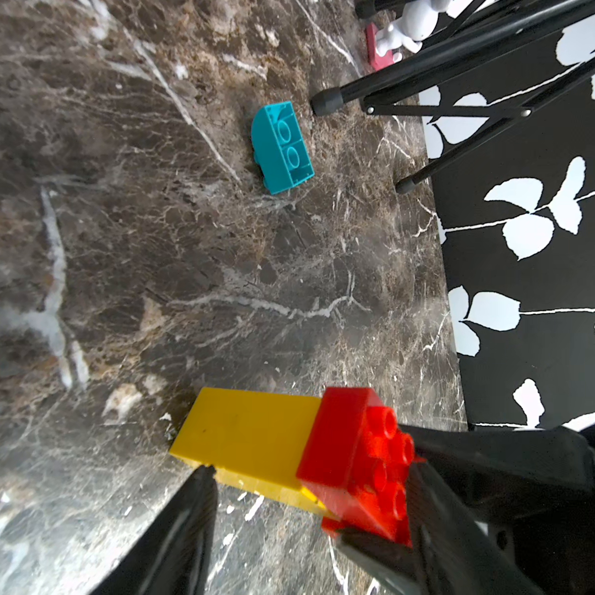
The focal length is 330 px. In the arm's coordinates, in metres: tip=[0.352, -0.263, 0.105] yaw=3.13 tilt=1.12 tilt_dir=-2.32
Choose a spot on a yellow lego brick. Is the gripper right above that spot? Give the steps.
Yellow lego brick: pixel (244, 432)
Where the gripper would land: (142, 446)
Gap right in the image ≈ 0.017 m
Gap up in the image ≈ 0.007 m
Image right, in the arm's axes = (cos(yaw), sin(yaw)) = (cos(3.13), sin(3.13)) = (-1.000, 0.012)
Image up, in the arm's axes = (-sin(yaw), cos(yaw)) = (-0.012, -1.000)
Move = gap right · image right + gap up · image up = 0.017 · (-1.000, 0.012) + 0.007 · (-0.012, -1.000) = (-0.017, -0.007) m
Target = tip + move = (0.352, -0.263) + (-0.017, -0.007) = (0.335, -0.270) m
Length of the move = √((-0.017)² + (-0.007)²) = 0.018 m
Lined up (within 0.02 m)? 0.018 < 0.02, so yes
